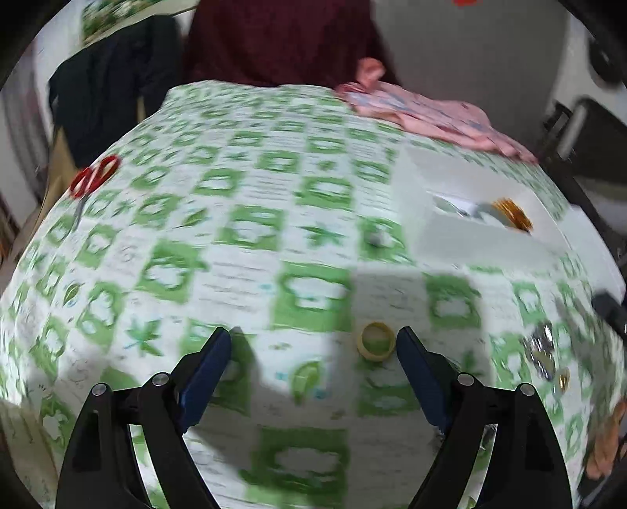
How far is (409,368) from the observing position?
9.5 cm

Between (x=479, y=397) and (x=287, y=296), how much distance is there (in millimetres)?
107

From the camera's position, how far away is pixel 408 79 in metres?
0.539

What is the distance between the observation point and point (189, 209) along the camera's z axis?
0.557 ft

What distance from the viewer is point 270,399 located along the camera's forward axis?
0.100 m

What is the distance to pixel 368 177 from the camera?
0.217 meters

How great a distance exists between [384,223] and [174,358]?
16.8cm

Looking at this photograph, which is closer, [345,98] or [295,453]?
[295,453]

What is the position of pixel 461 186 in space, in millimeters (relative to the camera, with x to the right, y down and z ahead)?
(150, -82, 204)

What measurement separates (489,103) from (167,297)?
3.222ft

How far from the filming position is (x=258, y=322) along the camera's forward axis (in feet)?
0.403

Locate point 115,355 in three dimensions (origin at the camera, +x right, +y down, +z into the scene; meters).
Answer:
(-0.115, 0.051, 0.097)

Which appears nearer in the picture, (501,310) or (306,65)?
(501,310)

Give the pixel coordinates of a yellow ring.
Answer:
(376,341)

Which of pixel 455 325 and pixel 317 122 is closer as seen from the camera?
pixel 455 325

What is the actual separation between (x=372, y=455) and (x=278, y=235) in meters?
0.144

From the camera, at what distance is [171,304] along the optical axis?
12.2 centimetres

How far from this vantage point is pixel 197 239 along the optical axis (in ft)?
0.498
